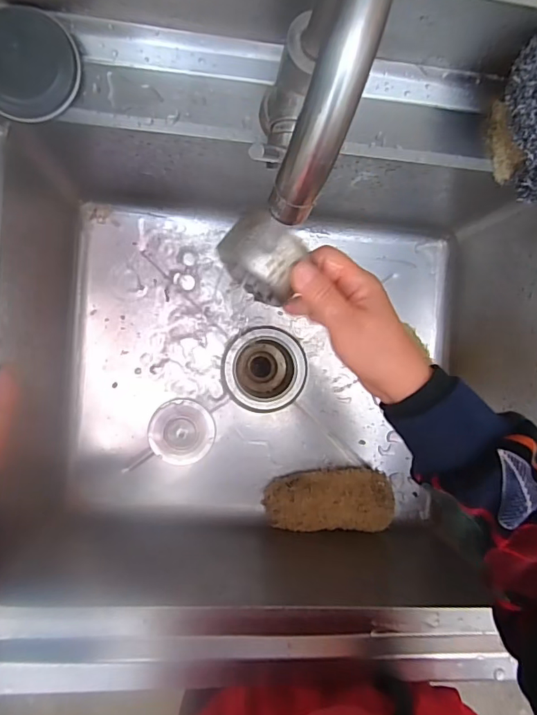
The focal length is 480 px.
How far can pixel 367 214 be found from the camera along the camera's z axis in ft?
2.02

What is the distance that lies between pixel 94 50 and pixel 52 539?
519 mm

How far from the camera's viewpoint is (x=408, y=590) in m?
0.59

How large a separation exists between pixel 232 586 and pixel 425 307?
1.475ft

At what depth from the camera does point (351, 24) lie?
19.0 cm

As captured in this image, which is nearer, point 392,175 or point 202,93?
point 202,93

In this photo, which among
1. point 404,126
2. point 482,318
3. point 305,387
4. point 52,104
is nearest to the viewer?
point 52,104

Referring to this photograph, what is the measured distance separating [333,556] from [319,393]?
0.696 ft

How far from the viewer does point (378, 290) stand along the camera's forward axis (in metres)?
0.34

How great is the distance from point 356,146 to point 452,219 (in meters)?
0.27

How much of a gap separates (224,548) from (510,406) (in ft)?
1.28

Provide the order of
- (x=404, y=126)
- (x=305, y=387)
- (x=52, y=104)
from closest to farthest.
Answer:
1. (x=52, y=104)
2. (x=404, y=126)
3. (x=305, y=387)

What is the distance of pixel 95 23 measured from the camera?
1.276ft

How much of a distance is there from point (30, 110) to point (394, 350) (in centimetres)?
34.5

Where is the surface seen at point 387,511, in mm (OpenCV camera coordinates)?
(150, 194, 603)

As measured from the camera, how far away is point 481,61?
41.8cm

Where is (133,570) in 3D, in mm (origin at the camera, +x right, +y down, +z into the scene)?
(-168, 266, 599)

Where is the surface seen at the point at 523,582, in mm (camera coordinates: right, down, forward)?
(170, 150, 319)

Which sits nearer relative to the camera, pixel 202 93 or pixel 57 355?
pixel 202 93

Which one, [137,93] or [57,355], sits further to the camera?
[57,355]

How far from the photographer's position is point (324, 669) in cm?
46.6

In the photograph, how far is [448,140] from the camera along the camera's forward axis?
445mm

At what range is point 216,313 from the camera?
63.3 centimetres
